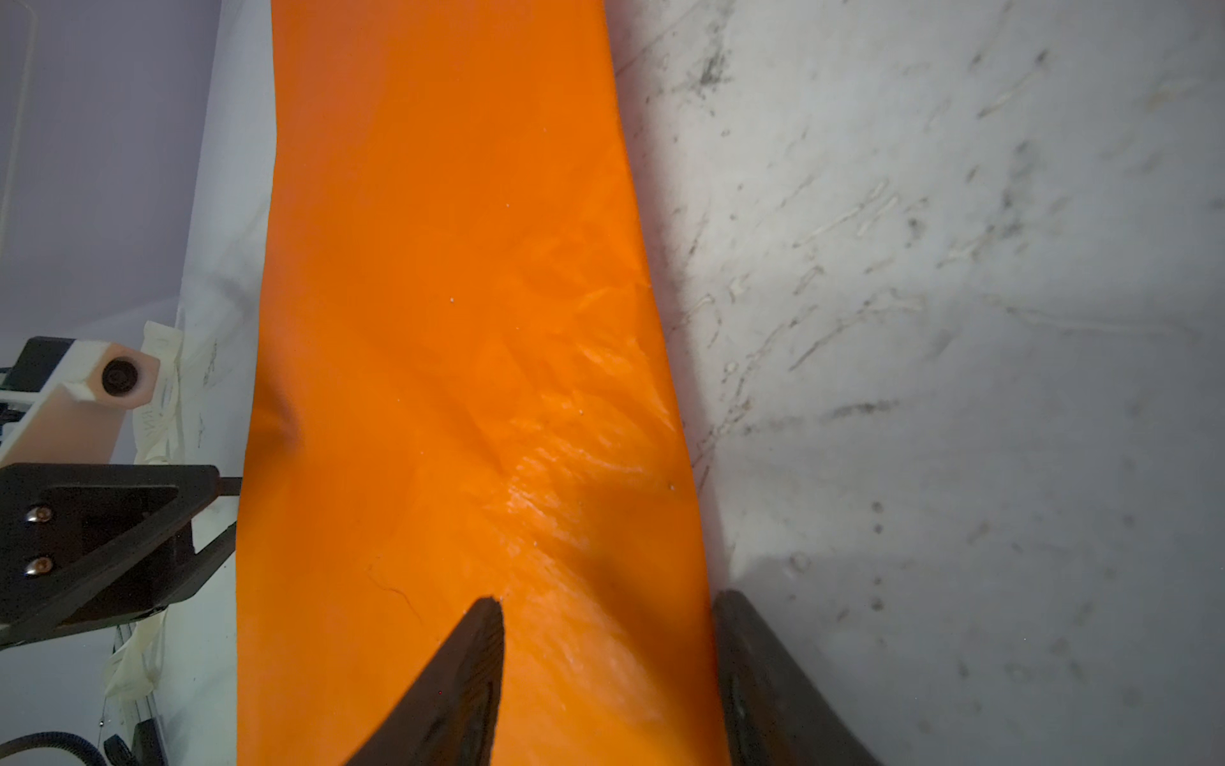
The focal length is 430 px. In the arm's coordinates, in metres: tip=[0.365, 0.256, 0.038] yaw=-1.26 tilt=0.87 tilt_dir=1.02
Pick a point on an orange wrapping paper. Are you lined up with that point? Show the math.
Orange wrapping paper: pixel (466, 453)
Where the gripper would land if lowered straight down: (633, 601)
Offset right in the image ~ -0.058 m
Offset up in the image ~ 0.033 m
Image right, in the arm's axes = (cos(yaw), sin(yaw)) = (cos(-1.26), sin(-1.26)) = (0.306, -0.952)
Image up, in the arm's axes = (-sin(yaw), cos(yaw)) = (0.952, 0.306)
Move = offset right * image right + offset up * image up = -0.058 * (0.306, -0.952) + 0.033 * (0.952, 0.306) = (0.014, 0.065) m
New position = tip + move = (0.365, 0.256) + (0.014, 0.065) = (0.379, 0.321) m
Distance to move = sqrt(0.014**2 + 0.065**2) = 0.066 m
Lined up (within 0.02 m)? 0.066 >= 0.02, so no
